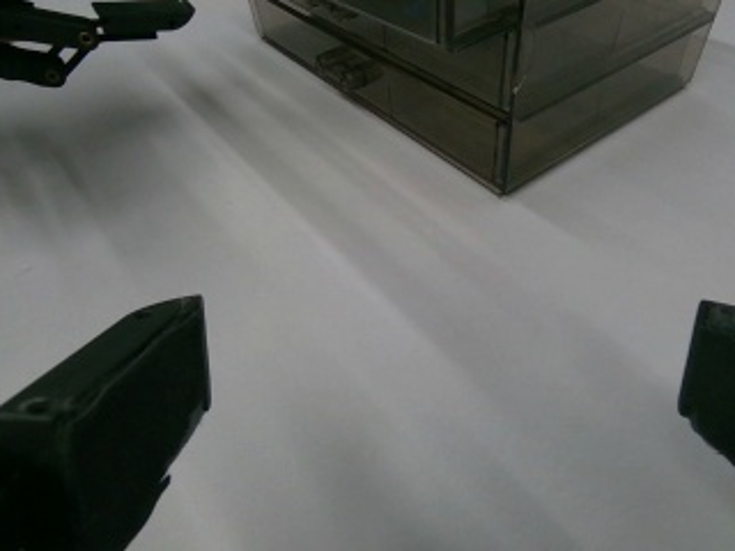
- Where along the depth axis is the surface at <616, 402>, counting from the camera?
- 5.7 inches
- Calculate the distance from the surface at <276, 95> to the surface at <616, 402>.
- 9.6 inches
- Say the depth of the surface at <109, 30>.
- 9.0 inches
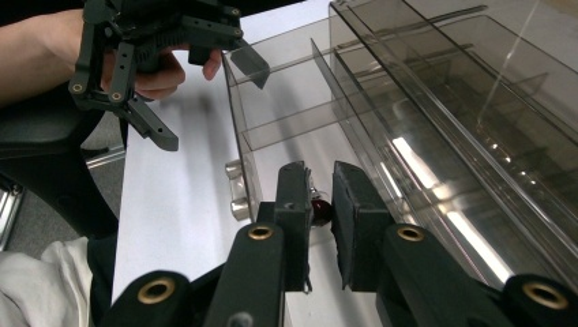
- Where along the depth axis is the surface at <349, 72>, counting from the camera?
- 8.5 inches
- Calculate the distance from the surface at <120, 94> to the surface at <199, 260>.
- 5.1 inches
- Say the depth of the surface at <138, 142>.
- 12.2 inches
